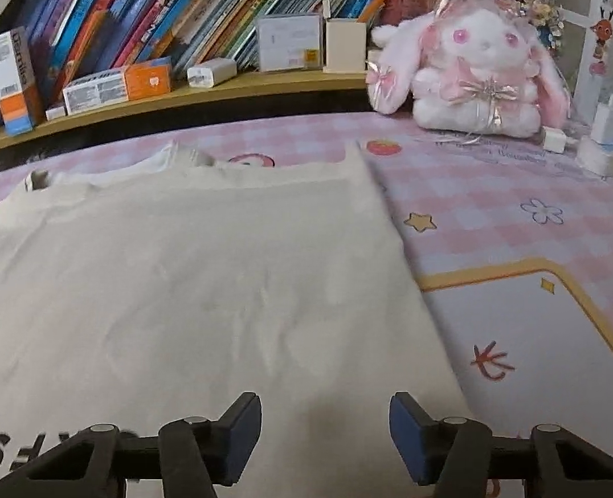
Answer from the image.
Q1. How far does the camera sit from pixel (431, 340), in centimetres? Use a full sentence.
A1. The range from the camera to pixel (431, 340) is 23.6 cm.

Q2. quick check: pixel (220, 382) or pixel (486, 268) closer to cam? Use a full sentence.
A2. Between pixel (220, 382) and pixel (486, 268), the lens is nearest to pixel (220, 382).

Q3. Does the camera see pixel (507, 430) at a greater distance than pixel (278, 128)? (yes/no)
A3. No.

